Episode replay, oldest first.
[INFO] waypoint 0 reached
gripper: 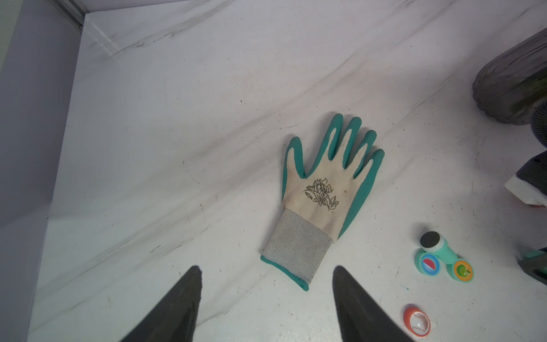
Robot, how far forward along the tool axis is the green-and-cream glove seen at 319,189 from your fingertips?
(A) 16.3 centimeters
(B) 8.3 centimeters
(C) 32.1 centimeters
(A) 16.3 centimeters
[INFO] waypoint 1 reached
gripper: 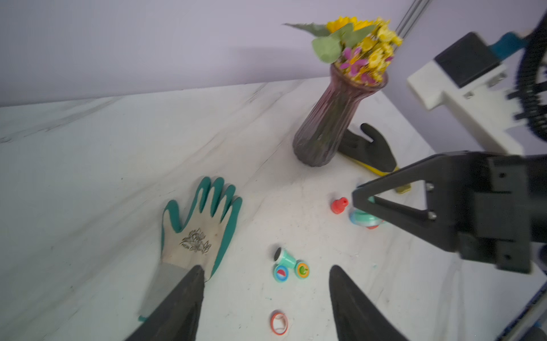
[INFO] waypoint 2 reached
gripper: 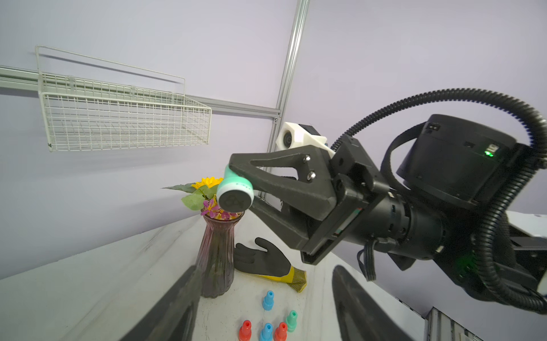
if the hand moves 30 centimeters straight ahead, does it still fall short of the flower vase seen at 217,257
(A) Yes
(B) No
(B) No
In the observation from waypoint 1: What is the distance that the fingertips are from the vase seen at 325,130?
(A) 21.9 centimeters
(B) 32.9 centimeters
(B) 32.9 centimeters
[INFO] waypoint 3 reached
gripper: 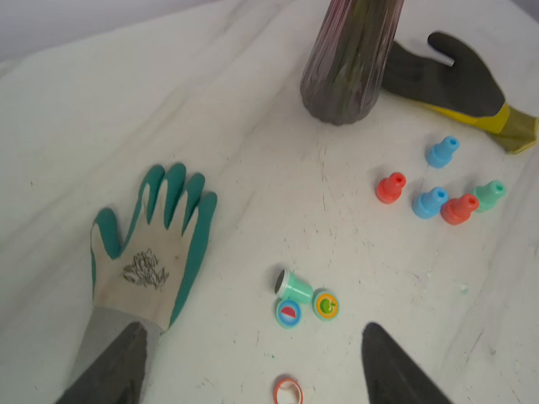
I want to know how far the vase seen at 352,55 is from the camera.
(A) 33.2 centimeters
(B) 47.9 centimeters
(A) 33.2 centimeters
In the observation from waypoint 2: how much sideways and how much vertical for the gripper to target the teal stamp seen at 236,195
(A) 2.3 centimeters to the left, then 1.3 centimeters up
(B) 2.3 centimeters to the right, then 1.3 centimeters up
(A) 2.3 centimeters to the left, then 1.3 centimeters up
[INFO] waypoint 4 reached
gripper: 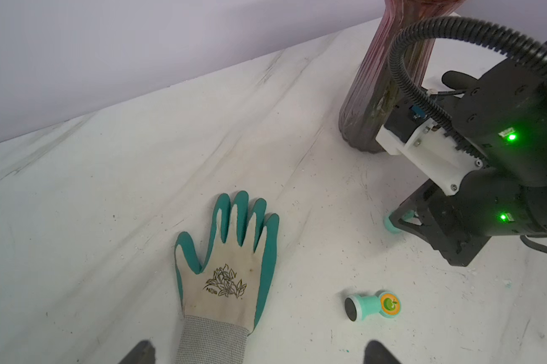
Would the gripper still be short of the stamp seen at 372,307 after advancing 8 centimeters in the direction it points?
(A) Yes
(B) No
(A) Yes
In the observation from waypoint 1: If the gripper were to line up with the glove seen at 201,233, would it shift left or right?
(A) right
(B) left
(B) left
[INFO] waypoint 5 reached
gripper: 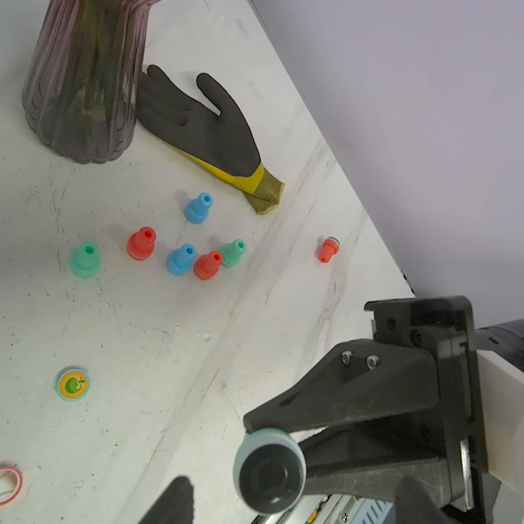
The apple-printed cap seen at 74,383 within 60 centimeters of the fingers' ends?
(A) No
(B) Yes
(B) Yes
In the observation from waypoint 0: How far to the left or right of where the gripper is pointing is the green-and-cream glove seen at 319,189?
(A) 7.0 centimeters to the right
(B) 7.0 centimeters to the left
(A) 7.0 centimeters to the right
